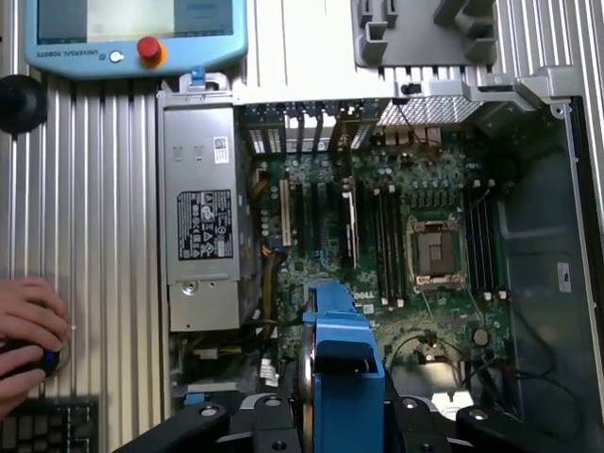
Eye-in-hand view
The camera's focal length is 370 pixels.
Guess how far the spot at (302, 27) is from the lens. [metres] Roughly 0.538 metres from the viewpoint.
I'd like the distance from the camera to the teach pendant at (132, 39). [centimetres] 49.5 centimetres, roughly.
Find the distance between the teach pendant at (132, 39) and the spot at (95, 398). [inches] About 19.1 inches apart.
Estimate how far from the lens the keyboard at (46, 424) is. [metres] The camera is 0.453 metres from the keyboard at (46, 424).
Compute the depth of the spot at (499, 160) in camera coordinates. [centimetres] Looks like 48.7 centimetres.
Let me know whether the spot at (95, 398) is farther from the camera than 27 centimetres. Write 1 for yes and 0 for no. 1
